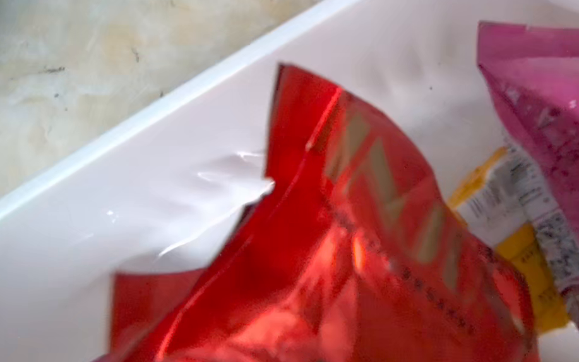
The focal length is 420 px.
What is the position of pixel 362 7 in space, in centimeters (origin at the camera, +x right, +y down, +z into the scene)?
(2.2, -4.9, 12.4)

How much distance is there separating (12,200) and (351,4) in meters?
0.116

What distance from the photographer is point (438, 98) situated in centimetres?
16.2

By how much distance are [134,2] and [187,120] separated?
11.9cm

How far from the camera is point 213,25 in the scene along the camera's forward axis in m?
0.218

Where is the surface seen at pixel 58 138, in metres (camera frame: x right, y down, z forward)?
(-0.105, -0.021, 0.240)

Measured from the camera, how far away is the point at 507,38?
0.105 metres

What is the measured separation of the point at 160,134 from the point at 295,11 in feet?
0.298

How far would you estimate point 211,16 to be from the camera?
219mm

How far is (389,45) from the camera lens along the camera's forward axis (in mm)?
140

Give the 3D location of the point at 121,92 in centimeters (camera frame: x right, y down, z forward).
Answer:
(-7.6, -4.1, 23.1)

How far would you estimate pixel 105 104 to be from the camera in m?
0.234

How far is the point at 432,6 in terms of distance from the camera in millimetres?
128

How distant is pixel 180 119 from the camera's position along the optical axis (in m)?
0.146

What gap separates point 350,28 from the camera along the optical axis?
0.130 metres
